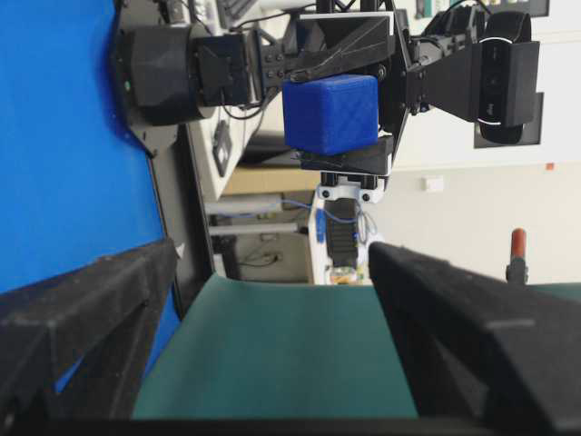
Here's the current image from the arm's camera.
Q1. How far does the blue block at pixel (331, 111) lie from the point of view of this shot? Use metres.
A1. approximately 0.320 metres

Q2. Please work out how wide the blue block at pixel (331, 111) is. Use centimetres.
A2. approximately 5.4 centimetres

